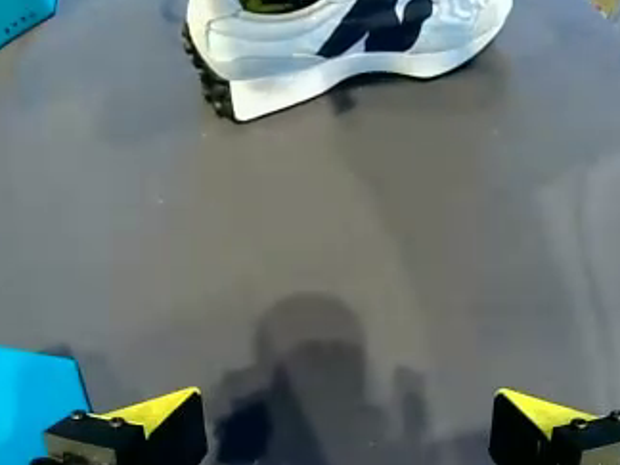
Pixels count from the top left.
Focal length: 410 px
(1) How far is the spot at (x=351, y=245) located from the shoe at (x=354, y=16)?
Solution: Approximately 15.7 cm
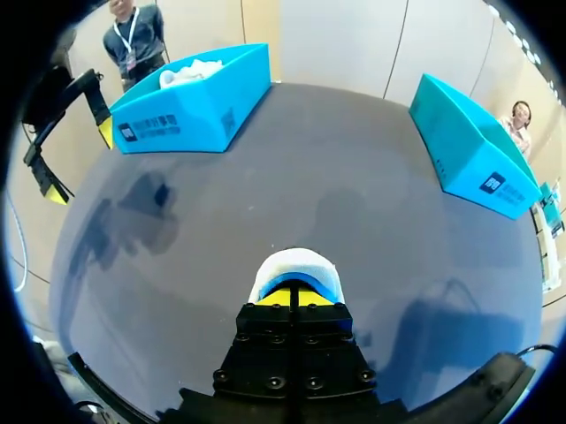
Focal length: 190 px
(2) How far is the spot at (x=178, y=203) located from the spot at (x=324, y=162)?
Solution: Approximately 24.0 cm
